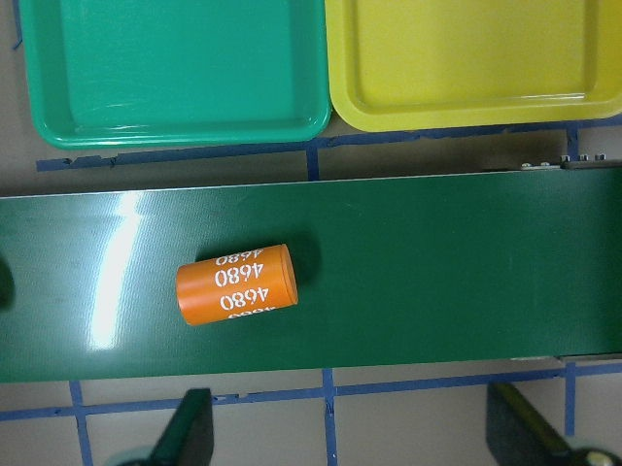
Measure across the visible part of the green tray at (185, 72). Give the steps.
Physical span ≈ 25.0 cm
Opposite edges: (27, 74), (327, 74)
Span in the image = 327 - 27 = 300 px
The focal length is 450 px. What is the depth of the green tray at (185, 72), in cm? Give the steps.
Depth = focal length * physical span / span in the image = 450 * 25.0 / 300 = 37.5 cm
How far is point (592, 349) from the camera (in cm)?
36.0
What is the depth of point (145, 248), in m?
0.349
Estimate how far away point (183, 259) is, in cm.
35.1
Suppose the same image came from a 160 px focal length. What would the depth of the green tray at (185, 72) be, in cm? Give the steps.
Depth = focal length * physical span / span in the image = 160 * 25.0 / 300 = 13.3 cm
